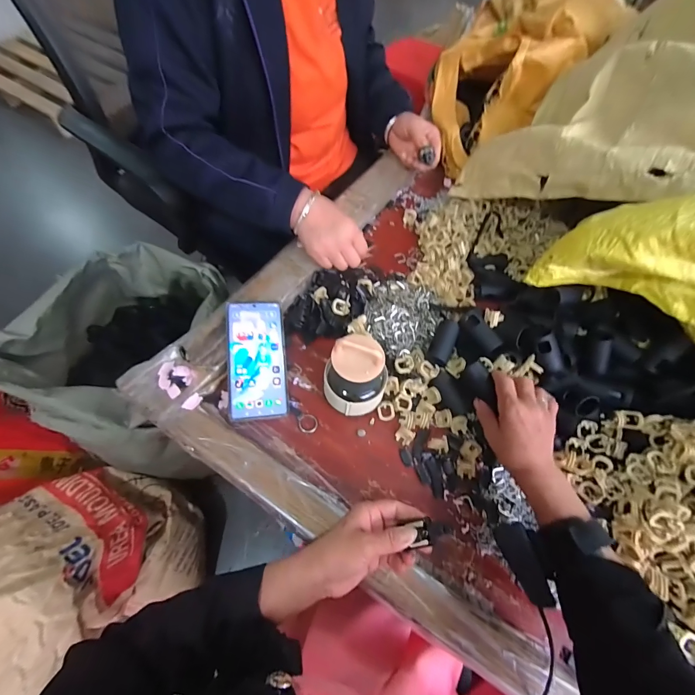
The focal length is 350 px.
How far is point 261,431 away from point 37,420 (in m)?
0.456

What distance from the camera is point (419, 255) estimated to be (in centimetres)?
61.7

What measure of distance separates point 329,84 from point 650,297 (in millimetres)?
562

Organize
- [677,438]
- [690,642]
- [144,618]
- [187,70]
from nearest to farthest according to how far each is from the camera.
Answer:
[144,618], [690,642], [677,438], [187,70]

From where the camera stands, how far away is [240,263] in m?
0.849

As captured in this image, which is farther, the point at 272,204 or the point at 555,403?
the point at 272,204

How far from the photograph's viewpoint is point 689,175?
1.267 ft

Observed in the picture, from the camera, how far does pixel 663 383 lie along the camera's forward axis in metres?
0.438

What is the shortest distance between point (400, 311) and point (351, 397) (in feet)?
0.542

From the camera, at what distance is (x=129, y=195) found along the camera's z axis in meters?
0.910

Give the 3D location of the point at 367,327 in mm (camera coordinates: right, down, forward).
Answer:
(30, -30, 524)

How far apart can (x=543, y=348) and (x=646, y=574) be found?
25.5 cm

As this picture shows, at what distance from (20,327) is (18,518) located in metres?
0.339

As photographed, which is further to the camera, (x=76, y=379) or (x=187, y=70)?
(x=76, y=379)

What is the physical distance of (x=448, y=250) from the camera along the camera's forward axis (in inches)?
23.41

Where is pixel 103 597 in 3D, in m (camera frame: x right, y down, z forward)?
(-0.471, 0.482, 0.675)

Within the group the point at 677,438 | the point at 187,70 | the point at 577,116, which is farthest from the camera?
the point at 577,116

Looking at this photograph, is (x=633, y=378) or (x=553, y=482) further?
(x=633, y=378)

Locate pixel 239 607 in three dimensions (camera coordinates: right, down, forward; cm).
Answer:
(-9.2, 22.3, 29.9)

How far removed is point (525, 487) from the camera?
0.356 metres

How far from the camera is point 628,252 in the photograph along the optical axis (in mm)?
396

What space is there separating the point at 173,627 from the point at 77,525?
521 millimetres

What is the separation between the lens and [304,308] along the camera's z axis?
53.2cm
